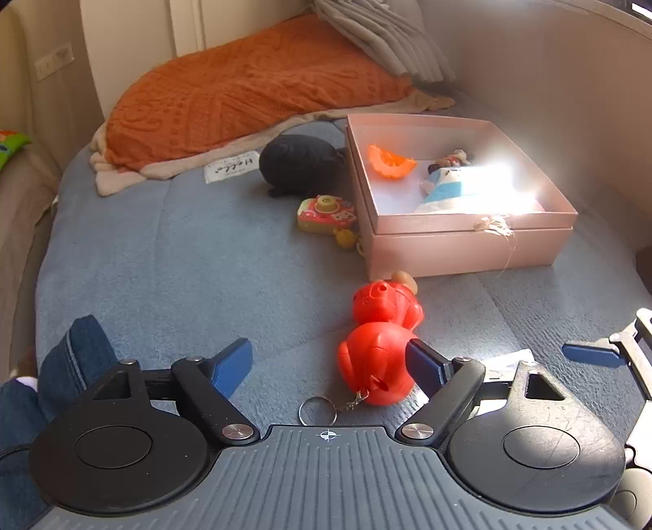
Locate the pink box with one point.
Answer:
(460, 248)

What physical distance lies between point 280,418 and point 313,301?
96 millimetres

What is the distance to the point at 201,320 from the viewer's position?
22.4 centimetres

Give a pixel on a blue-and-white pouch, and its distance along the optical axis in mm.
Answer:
[452, 183], 242 mm

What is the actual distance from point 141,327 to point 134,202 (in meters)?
0.22

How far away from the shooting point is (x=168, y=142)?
40.1 centimetres

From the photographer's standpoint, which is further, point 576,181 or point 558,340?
point 576,181

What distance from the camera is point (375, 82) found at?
479mm

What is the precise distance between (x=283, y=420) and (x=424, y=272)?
15.9 centimetres

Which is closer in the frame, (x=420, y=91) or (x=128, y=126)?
(x=128, y=126)

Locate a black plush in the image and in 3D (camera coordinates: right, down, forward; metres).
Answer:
[301, 162], at (-0.027, -0.112, 0.306)

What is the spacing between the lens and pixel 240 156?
41.6cm

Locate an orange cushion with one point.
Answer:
(244, 94)

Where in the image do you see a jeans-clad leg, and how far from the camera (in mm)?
(73, 359), 159 mm

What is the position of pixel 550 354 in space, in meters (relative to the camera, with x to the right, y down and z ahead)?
(0.182, 0.070, 0.192)

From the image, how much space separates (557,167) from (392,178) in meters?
0.32

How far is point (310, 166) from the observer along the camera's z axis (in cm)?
30.7

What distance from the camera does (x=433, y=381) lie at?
106mm

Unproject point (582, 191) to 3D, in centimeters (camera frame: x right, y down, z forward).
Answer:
(39.7, -12.1, 33.7)

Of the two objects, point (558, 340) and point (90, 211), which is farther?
point (90, 211)

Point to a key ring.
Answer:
[317, 411]

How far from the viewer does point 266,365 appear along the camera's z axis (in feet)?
0.66

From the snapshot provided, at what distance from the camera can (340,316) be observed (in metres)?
0.23
